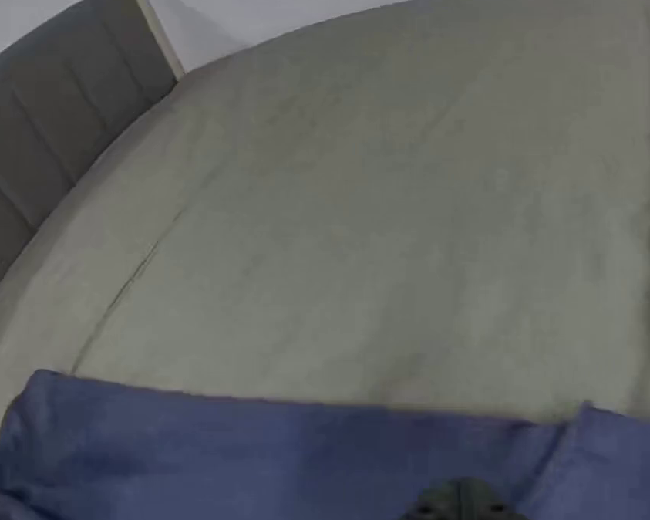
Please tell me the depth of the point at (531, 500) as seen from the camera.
6.0 inches
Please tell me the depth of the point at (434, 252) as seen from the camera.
11.7 inches
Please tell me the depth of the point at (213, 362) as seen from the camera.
12.3 inches
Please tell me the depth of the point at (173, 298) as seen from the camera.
15.5 inches
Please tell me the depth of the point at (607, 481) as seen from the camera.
5.7 inches
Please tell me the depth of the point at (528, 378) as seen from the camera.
8.1 inches
